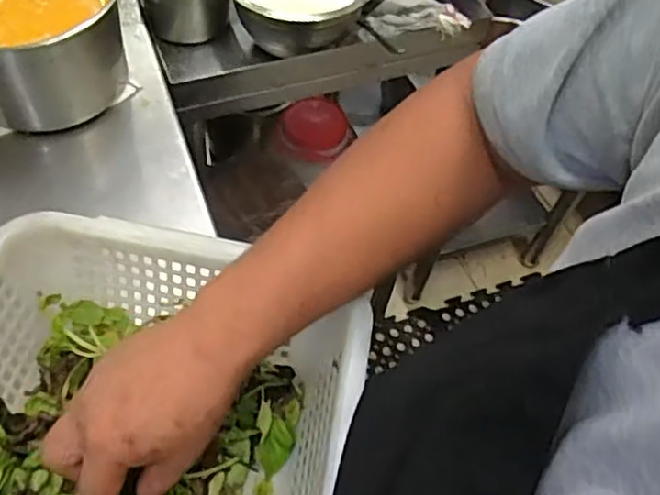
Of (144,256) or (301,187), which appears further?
(301,187)

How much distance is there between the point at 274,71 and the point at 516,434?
0.548 metres

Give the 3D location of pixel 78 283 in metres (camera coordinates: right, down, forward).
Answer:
(-0.189, 0.026, 0.486)

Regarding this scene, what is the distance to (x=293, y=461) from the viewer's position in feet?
1.553

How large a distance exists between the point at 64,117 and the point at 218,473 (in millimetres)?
377

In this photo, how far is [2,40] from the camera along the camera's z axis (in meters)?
0.533

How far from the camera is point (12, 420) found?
44.6cm

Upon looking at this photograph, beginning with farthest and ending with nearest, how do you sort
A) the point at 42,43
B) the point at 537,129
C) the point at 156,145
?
1. the point at 156,145
2. the point at 42,43
3. the point at 537,129

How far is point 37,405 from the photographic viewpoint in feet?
1.569

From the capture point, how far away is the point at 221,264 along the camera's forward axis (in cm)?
45.7

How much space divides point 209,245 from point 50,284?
0.128 meters

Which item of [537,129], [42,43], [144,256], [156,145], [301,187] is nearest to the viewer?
[537,129]

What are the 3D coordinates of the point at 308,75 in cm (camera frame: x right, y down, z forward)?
(-2.7, -20.3, 75.7)

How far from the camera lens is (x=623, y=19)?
29.2 cm

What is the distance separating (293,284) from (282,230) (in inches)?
1.43

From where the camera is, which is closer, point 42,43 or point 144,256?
point 144,256

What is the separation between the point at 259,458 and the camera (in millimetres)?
473

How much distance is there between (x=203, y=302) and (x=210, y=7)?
0.477m

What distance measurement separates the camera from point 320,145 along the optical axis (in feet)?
4.309

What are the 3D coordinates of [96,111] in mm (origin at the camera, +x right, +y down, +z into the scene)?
(-240, -139, 646)

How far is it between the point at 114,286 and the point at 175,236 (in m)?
0.073

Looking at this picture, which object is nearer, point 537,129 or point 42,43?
point 537,129

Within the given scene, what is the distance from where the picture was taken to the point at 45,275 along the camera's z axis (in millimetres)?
473
